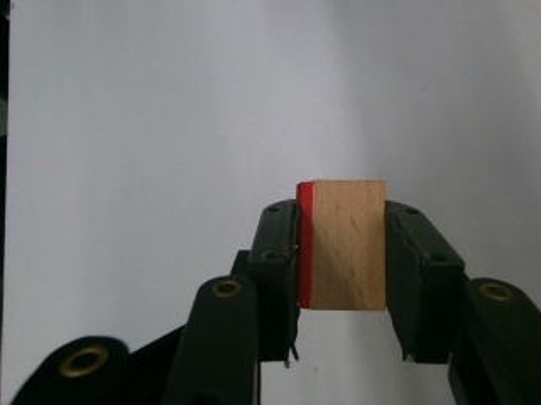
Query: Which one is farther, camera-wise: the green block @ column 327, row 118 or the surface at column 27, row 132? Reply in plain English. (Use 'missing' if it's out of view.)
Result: missing
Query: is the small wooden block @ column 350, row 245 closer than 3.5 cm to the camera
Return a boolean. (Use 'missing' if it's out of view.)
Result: False
